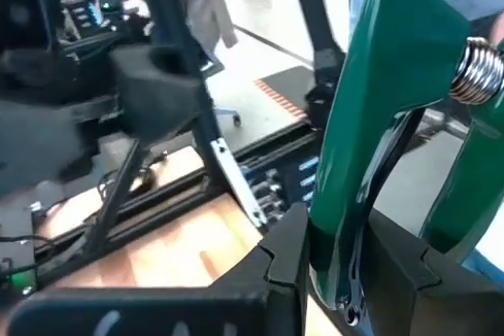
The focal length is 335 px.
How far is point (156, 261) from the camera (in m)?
0.50
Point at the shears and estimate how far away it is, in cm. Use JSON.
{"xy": [332, 248], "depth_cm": 8.8}
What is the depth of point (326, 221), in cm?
8.8
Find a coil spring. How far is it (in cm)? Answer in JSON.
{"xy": [480, 70], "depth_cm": 7.2}
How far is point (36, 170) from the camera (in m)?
0.15
